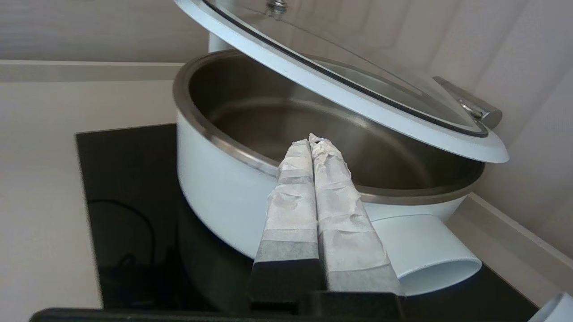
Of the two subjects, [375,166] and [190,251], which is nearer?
[190,251]

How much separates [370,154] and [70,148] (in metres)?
0.377

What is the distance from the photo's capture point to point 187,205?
0.296m

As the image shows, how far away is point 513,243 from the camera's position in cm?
34.5

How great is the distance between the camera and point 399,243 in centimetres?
18.7

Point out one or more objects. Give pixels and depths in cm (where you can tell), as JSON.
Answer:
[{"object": "white side handle", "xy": [425, 251], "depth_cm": 18.2}, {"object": "lifted lid", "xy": [357, 96]}]

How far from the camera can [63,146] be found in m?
0.332

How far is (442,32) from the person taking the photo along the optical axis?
41.8cm

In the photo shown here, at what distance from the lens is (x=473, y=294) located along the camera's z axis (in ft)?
0.911

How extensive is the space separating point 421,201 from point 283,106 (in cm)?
29.6

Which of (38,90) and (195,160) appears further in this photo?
(38,90)

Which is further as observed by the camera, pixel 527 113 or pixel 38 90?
pixel 38 90

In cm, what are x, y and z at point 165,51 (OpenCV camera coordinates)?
(-24.2, -22.2, 56.6)

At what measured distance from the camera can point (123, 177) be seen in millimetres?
309

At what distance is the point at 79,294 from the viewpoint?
8.23 inches

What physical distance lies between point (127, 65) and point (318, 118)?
341 mm

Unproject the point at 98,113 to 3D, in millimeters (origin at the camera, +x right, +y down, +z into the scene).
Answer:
(-265, -70, 400)

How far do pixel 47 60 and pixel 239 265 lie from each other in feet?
1.631
